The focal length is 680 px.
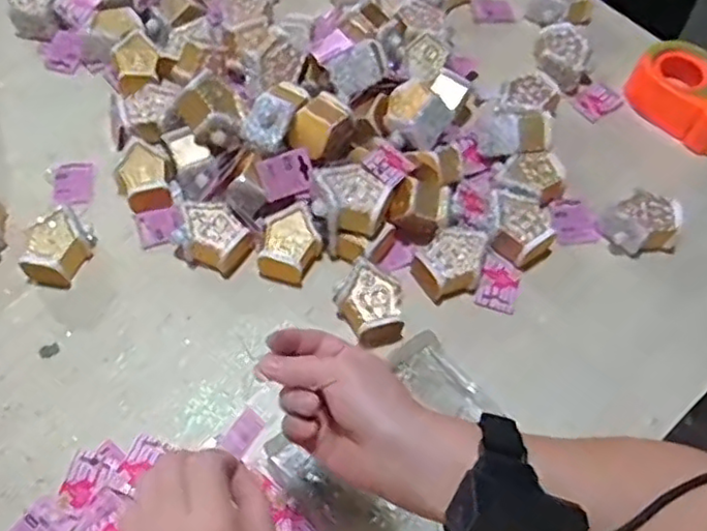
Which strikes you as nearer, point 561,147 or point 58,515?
point 58,515

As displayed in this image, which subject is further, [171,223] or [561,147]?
[561,147]

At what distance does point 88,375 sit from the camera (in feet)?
2.295

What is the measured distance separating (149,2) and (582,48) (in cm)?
57.1

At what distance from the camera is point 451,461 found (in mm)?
404

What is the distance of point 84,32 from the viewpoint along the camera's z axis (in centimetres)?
87.8

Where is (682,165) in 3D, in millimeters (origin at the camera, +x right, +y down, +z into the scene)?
(408, -125, 869)

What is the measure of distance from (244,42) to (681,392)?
0.620 metres

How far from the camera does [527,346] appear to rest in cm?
74.9

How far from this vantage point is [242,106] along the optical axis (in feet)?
2.569

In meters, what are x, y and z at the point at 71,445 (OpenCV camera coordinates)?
(-0.277, 0.177, 0.655)

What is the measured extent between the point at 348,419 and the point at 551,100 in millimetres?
589

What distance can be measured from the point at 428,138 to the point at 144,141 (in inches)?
13.17

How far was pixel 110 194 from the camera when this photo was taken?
80.0 centimetres

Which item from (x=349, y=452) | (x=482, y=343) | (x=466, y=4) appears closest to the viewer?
(x=349, y=452)

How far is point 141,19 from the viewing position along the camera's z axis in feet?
2.954

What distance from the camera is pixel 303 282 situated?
2.504 feet

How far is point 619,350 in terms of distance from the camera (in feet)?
2.484

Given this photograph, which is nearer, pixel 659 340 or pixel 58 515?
pixel 58 515

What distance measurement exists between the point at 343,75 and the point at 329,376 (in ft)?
1.463

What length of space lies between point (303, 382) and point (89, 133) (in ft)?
1.881

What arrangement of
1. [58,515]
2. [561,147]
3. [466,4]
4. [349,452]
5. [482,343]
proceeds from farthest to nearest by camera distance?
[466,4] > [561,147] > [482,343] > [58,515] > [349,452]

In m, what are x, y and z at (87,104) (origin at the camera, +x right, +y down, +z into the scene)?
(-0.353, -0.214, 0.883)
